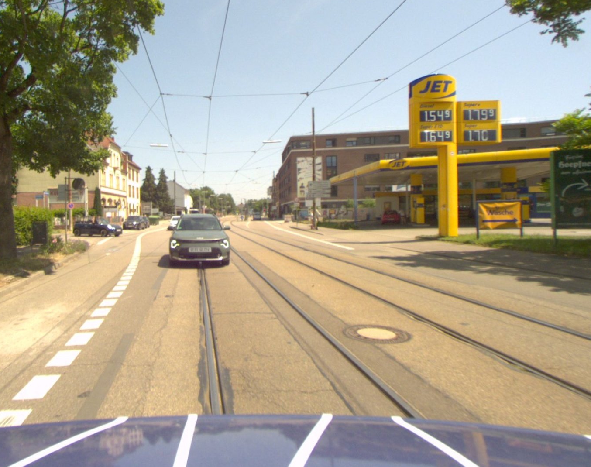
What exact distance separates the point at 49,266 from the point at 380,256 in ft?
38.2

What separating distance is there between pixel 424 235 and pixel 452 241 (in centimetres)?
744

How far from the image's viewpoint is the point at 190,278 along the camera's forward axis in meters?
10.1

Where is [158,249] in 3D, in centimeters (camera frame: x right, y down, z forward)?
(-649, 78, 1774)

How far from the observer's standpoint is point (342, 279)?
34.0 feet

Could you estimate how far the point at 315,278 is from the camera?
34.1 ft

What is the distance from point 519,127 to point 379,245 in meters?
75.9

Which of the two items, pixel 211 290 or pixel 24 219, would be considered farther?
pixel 24 219

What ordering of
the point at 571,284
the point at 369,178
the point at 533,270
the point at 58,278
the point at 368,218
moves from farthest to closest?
1. the point at 368,218
2. the point at 369,178
3. the point at 533,270
4. the point at 571,284
5. the point at 58,278

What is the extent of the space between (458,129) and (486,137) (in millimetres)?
1337

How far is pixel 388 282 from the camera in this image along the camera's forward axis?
10.3m

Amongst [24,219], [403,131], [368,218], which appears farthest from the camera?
[403,131]

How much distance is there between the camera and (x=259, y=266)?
12431 mm

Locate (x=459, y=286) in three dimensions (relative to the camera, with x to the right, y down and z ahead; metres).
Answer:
(3.28, 1.13, 9.80)

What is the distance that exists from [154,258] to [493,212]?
14.2 meters

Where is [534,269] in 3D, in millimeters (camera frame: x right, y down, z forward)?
(6088, 929, 12848)

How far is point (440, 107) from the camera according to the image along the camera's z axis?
2126 cm

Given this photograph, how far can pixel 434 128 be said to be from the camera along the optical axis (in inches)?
836

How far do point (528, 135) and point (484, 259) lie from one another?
265 ft

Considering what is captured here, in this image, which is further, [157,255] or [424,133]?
[424,133]

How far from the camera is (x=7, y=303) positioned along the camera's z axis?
23.0ft

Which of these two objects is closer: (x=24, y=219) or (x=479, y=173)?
(x=24, y=219)

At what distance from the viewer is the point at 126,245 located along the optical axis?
1941 centimetres
